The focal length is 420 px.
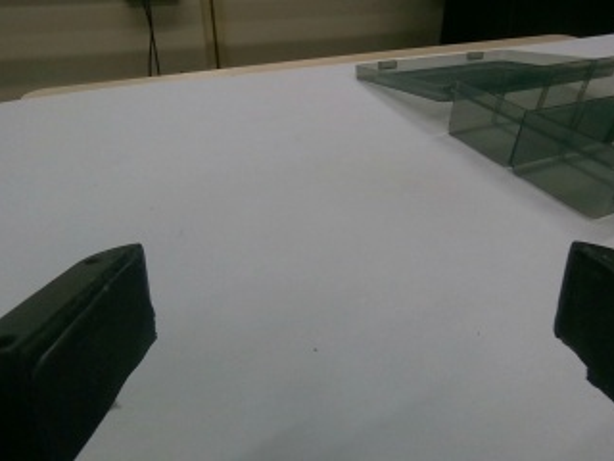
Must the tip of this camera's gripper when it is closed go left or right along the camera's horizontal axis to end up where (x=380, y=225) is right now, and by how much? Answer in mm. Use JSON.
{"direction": "right", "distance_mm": 29}

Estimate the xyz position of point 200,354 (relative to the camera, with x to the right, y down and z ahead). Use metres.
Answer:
(-0.040, 0.047, 0.158)

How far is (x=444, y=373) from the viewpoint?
0.500 feet

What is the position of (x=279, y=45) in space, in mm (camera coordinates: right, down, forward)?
(-95, -636, 1428)

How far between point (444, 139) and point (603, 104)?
103mm

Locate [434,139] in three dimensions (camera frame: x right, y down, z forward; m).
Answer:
(0.094, -0.067, 0.306)

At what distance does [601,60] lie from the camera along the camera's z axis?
34.9 cm

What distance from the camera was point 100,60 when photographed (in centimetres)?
123.5

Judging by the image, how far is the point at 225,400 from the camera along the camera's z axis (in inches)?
5.64

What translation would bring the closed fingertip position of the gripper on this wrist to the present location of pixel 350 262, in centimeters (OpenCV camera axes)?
(1.0, 0.8, 8.6)

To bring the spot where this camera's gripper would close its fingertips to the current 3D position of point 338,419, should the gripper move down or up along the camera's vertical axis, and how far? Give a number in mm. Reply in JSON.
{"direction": "down", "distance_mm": 55}

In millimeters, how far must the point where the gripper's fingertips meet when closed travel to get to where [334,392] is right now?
59

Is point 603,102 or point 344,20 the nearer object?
point 603,102

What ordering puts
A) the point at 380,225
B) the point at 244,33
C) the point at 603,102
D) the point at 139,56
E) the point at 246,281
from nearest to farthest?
the point at 246,281, the point at 380,225, the point at 603,102, the point at 139,56, the point at 244,33

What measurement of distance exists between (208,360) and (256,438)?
3.6 cm

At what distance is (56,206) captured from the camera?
23.5 centimetres

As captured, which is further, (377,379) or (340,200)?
(340,200)

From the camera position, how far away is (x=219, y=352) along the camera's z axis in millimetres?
159

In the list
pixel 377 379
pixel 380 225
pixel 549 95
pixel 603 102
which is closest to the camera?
pixel 377 379

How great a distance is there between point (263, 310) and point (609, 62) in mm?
374

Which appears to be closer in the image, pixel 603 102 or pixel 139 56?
pixel 603 102

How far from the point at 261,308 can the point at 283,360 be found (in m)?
0.03

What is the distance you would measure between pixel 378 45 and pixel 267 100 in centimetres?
135.0

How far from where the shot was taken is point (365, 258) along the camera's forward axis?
0.20 meters

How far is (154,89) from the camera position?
0.38 metres

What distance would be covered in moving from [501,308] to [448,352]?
3.7 centimetres

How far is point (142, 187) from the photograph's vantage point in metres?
0.25
